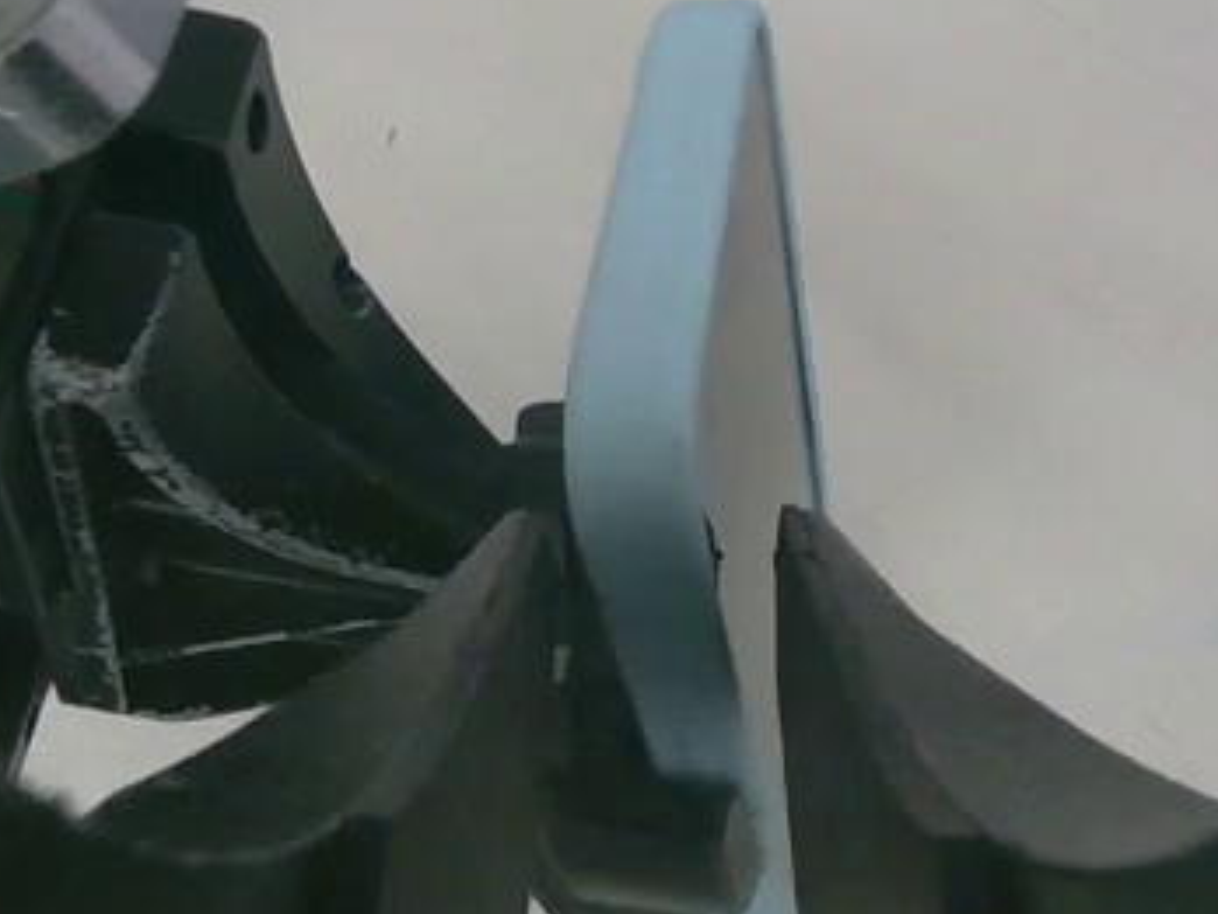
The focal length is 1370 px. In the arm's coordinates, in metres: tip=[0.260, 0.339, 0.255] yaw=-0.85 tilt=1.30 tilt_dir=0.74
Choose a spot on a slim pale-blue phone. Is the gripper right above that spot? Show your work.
Slim pale-blue phone: at (680, 295)
Where the gripper would land: (663, 544)
Offset right in the image: about 0.004 m
Offset up in the image: about 0.014 m
Image right, in the arm's axes = (cos(yaw), sin(yaw)) = (cos(-0.85), sin(-0.85)) = (0.660, -0.751)
Image up, in the arm's axes = (-sin(yaw), cos(yaw)) = (0.751, 0.660)
Move = offset right * image right + offset up * image up = 0.004 * (0.660, -0.751) + 0.014 * (0.751, 0.660) = (0.013, 0.006) m
New position = tip + move = (0.260, 0.339) + (0.013, 0.006) = (0.273, 0.345) m
Distance to move = sqrt(0.013^2 + 0.006^2) = 0.014 m
Lined up (within 0.02 m)? 0.014 < 0.02, so yes
